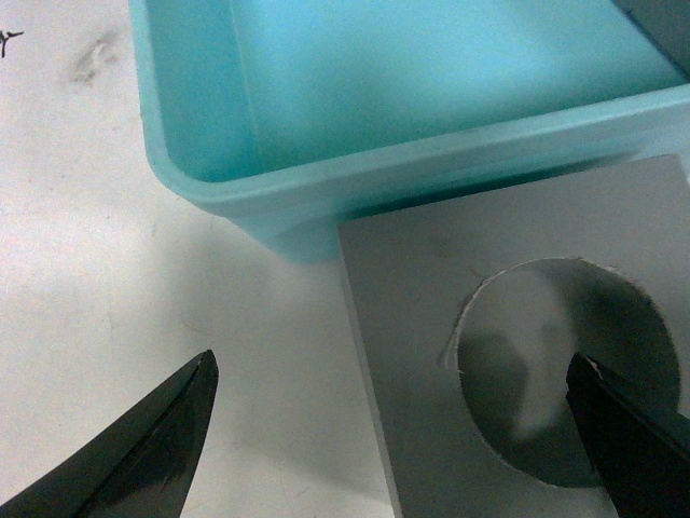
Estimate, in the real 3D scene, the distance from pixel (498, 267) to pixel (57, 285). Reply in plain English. Roughly 181 mm in a straight line.
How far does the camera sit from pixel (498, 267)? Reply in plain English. I'd estimate 101 mm.
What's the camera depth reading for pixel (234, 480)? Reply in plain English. 166 mm from the camera.
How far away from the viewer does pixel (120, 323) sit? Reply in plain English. Depth: 180 mm.
